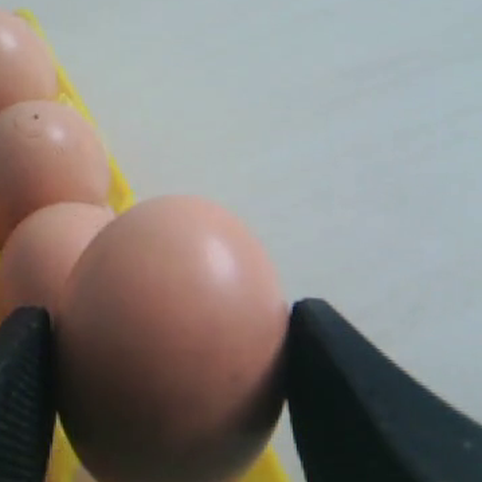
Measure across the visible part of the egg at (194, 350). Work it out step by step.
Real size ≈ 3.6 cm
Edge pixels: (58, 355), (282, 347)
Size in the image = sqrt((282 - 58)^2 + (355 - 347)^2) = 224 px
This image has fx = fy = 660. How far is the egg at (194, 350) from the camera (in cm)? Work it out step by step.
Depth = focal length * real size / size in the image = 660 * 3.6 / 224 = 10.6 cm
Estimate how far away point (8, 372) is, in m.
0.09
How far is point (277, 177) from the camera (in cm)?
25.0
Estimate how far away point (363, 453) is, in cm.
8.2
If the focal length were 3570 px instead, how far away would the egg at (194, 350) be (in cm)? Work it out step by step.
Depth = focal length * real size / size in the image = 3570 * 3.6 / 224 = 57.4 cm
